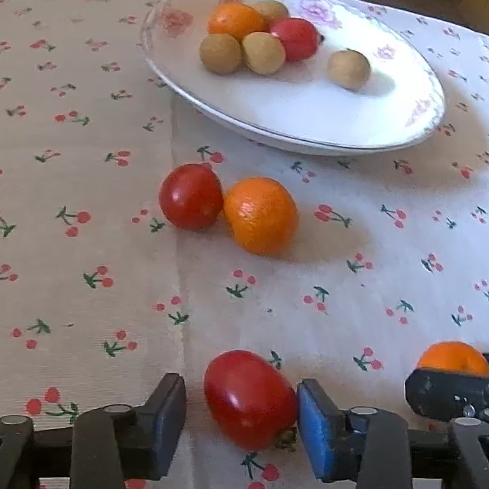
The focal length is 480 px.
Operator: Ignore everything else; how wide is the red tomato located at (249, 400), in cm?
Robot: ~3.4 cm
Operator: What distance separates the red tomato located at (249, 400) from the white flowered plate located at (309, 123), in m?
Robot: ~0.174 m
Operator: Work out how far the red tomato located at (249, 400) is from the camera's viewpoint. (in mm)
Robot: ~144 mm
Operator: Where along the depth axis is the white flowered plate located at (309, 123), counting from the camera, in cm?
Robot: ~25.9 cm
